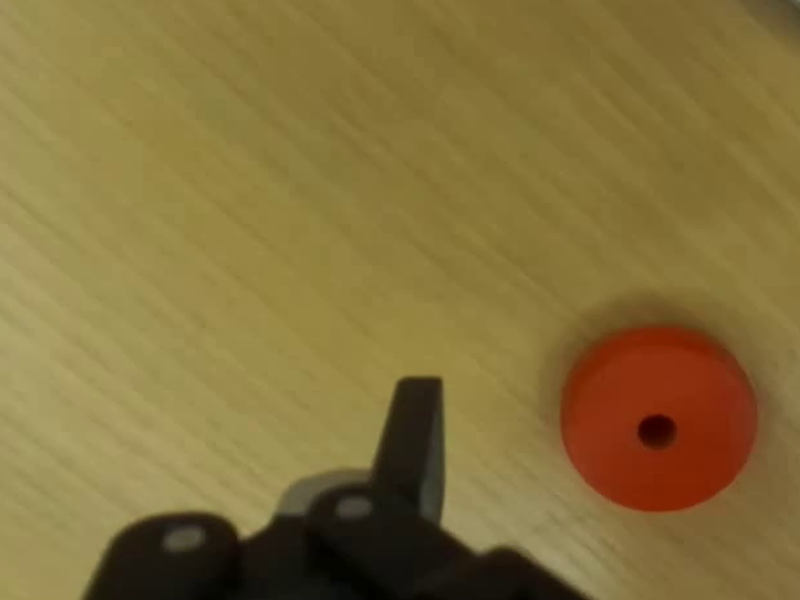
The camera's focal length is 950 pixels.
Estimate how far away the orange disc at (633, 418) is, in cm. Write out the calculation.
Real size ≈ 3.6 cm
Endpoints: (562, 418), (756, 418)
Size in the image = 756 - 562 = 194 px
Depth = focal length * real size / size in the image = 950 * 3.6 / 194 = 17.6 cm
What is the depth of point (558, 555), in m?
0.20
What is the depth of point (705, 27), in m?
0.16
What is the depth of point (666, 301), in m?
0.18
